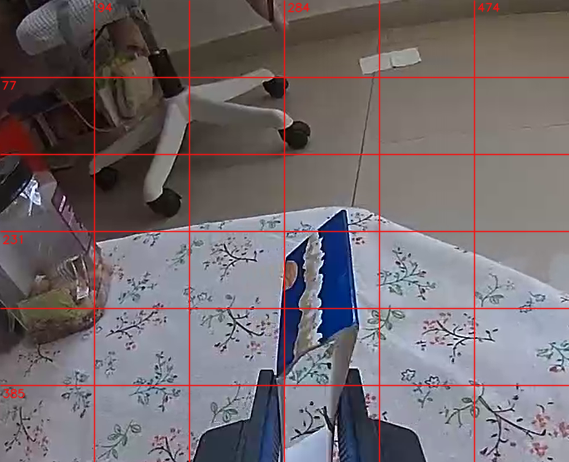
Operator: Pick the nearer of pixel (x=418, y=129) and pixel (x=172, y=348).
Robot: pixel (x=172, y=348)
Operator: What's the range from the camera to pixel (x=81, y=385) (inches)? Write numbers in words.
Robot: sixteen inches
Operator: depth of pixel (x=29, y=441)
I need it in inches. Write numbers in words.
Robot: fourteen inches
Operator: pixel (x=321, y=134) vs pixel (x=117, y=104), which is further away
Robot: pixel (x=117, y=104)
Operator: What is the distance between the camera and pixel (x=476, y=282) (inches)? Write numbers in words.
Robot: fifteen inches
